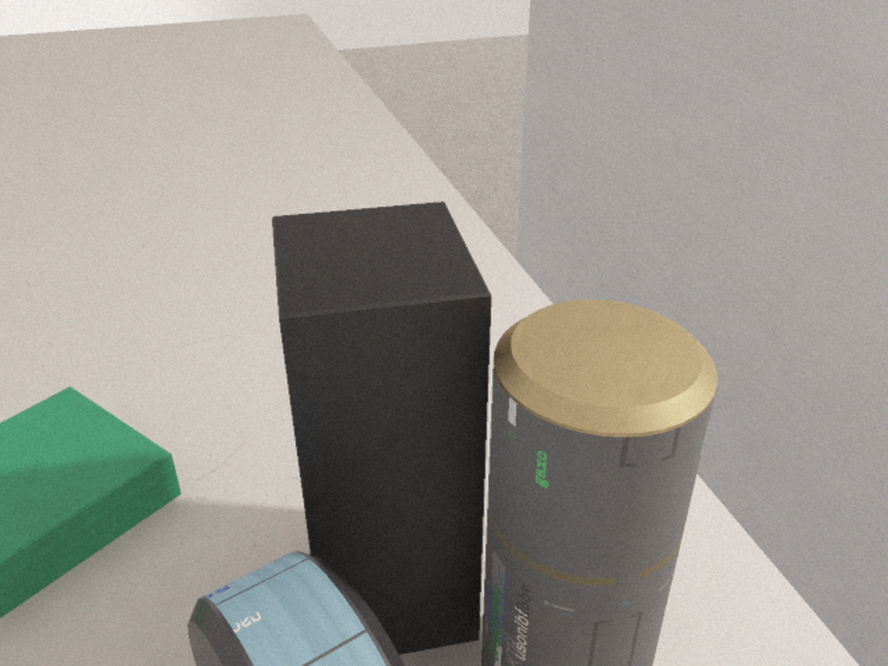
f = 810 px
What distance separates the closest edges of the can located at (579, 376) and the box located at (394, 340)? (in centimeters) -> 0.4
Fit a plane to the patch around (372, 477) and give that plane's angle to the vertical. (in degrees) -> 0
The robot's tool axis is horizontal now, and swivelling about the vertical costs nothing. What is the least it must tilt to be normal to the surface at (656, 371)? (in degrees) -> 90
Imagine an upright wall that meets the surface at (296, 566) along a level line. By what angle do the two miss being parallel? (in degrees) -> 64
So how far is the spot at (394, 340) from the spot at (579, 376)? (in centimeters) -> 4.9
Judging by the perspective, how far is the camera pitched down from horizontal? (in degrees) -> 33
